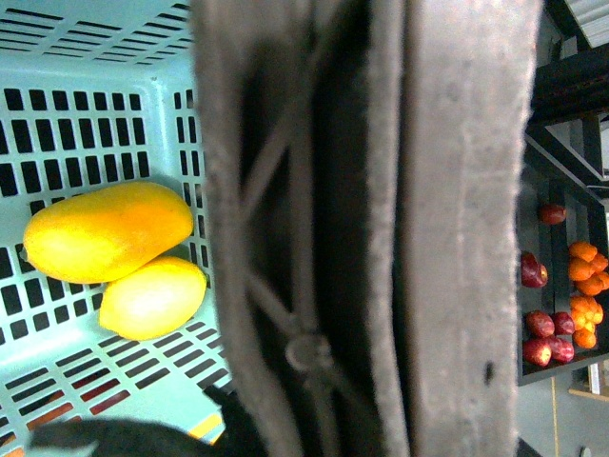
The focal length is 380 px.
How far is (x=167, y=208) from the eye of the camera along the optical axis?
27.5cm

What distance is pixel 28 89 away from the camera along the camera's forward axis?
0.800 feet

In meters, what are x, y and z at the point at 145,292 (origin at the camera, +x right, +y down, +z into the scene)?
(-0.115, 0.043, 0.275)

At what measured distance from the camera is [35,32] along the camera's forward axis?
7.63 inches

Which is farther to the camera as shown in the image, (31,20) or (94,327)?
(94,327)

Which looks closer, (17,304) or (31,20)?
(31,20)

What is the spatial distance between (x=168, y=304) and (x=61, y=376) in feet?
0.28

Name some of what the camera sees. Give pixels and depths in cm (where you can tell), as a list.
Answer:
- mango (108,231): 24.4 cm
- handles (381,229)

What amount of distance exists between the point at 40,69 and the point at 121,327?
0.602ft

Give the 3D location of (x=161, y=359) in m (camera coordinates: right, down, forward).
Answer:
(-0.105, 0.092, 0.277)

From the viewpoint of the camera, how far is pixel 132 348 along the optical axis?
28.7 cm

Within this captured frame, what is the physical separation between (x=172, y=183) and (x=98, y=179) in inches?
2.20

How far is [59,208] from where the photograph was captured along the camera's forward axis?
0.24 m

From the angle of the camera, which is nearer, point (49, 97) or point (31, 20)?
point (31, 20)

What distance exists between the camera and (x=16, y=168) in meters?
0.25

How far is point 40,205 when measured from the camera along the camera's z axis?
26.1 cm

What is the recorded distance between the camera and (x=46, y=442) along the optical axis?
0.09 m

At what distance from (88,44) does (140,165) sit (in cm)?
10.0
